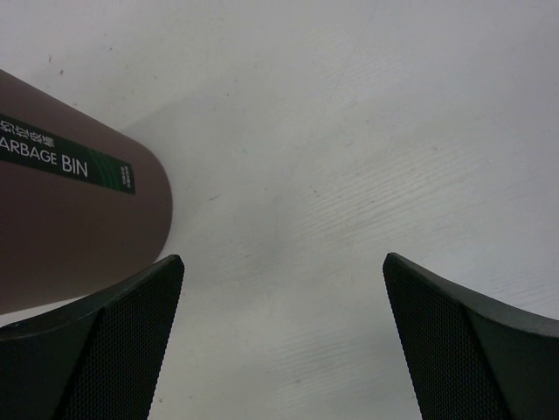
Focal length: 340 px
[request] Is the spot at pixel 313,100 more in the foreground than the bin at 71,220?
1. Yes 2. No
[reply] 2
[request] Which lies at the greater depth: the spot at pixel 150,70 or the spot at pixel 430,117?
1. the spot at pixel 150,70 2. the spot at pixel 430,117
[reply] 1
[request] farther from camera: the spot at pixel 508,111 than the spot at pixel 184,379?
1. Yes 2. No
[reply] 2
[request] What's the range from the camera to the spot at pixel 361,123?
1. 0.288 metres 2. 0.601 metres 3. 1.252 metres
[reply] 1
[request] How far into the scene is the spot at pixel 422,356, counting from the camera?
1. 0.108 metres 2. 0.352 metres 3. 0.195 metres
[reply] 1
